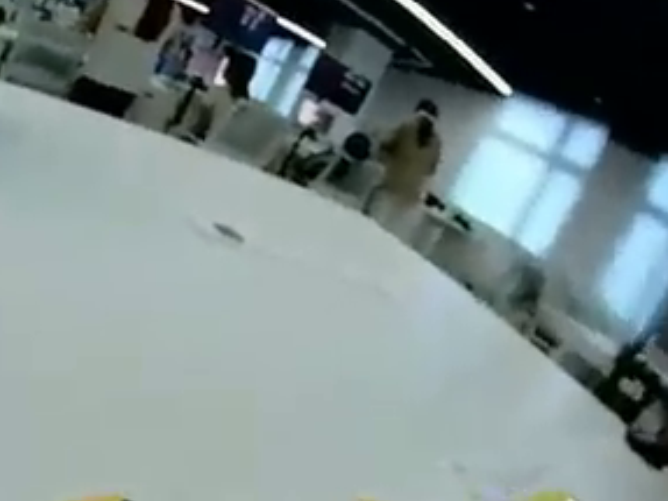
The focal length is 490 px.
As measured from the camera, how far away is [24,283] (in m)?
0.247

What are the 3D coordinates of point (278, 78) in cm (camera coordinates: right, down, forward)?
(-65.9, -221.7, 604.4)

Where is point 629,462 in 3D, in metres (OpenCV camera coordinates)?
(0.431, 0.282, 0.557)

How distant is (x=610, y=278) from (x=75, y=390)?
16.036 ft

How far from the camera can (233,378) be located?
0.926 feet

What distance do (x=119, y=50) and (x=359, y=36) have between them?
4.440 m

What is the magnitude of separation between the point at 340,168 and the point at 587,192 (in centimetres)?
289.4

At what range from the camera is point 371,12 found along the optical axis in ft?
17.899

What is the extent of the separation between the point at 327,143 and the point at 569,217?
2672 millimetres

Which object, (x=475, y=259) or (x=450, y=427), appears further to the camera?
(x=475, y=259)

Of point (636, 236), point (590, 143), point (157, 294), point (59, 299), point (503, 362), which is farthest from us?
point (590, 143)

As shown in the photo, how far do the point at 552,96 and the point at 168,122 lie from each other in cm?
419.2

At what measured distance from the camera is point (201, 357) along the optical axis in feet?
0.930

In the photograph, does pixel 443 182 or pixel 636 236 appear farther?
pixel 443 182

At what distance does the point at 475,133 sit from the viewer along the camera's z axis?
5578mm

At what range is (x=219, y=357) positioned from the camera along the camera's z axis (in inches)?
11.61

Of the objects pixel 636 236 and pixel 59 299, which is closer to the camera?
pixel 59 299

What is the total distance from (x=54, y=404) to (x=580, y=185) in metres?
5.266

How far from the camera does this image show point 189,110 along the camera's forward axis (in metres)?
3.000

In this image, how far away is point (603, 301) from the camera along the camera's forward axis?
4.186 meters

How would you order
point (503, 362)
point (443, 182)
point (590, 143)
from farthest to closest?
point (443, 182), point (590, 143), point (503, 362)

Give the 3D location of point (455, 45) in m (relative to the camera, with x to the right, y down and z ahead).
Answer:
(1.289, -2.060, 4.610)

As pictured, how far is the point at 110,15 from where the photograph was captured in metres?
2.173
